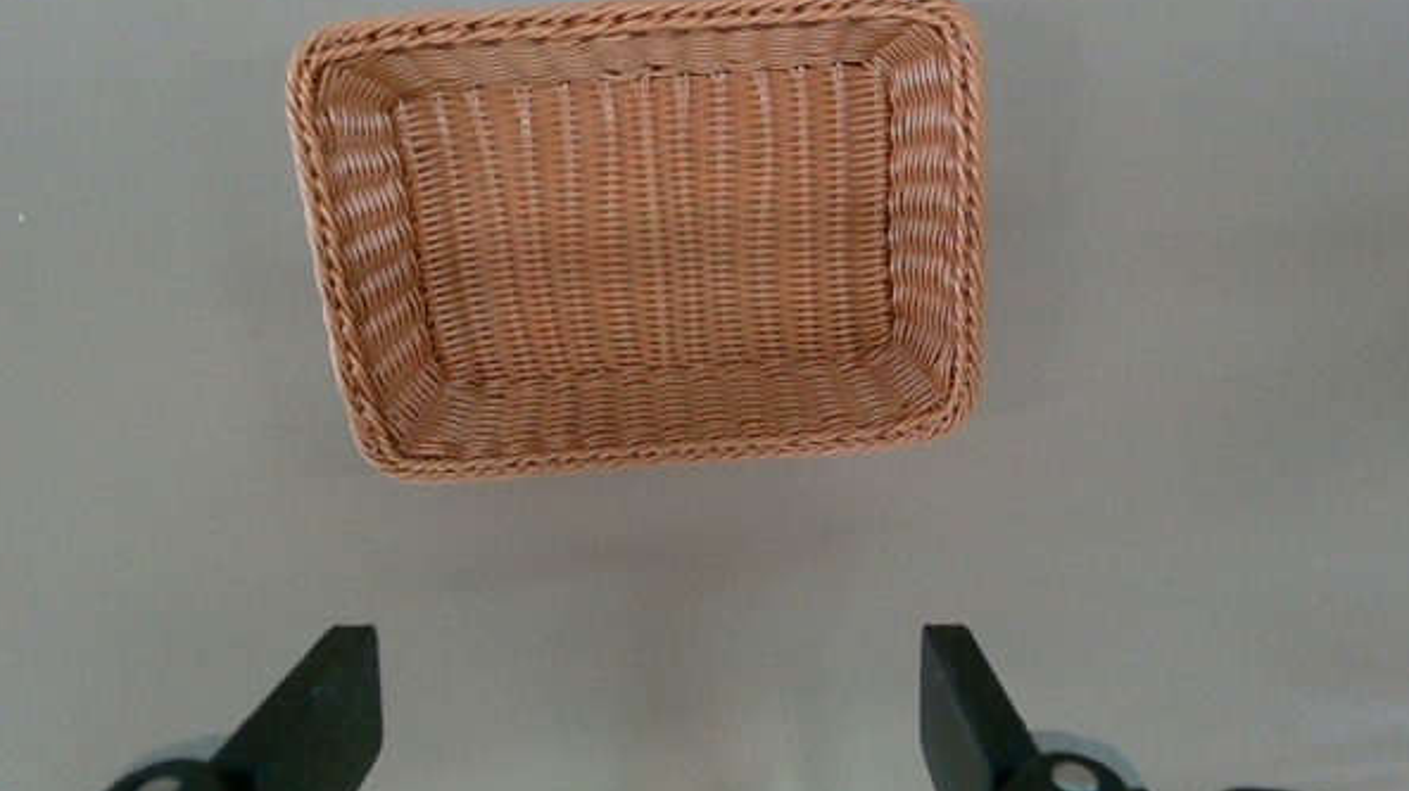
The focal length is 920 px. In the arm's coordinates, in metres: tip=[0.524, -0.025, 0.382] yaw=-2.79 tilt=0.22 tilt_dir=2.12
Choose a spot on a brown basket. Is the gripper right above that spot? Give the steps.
Brown basket: at (626, 233)
Going straight down, the gripper lands at: (661, 210)
Error right in the image ~ -0.021 m
Error up in the image ~ -0.014 m
Image right, in the arm's axes = (cos(yaw), sin(yaw)) = (cos(-2.79), sin(-2.79)) = (-0.939, -0.344)
Image up, in the arm's axes = (-sin(yaw), cos(yaw)) = (0.344, -0.939)
Move = error right * image right + error up * image up = -0.021 * (-0.939, -0.344) + (-0.014) * (0.344, -0.939) = (0.015, 0.020) m
Goal = tip + move = (0.524, -0.025) + (0.015, 0.020) = (0.539, -0.005) m
Length of the move = sqrt(0.015**2 + 0.020**2) = 0.025 m
Lined up (within 0.02 m)? 0.025 >= 0.02, so no
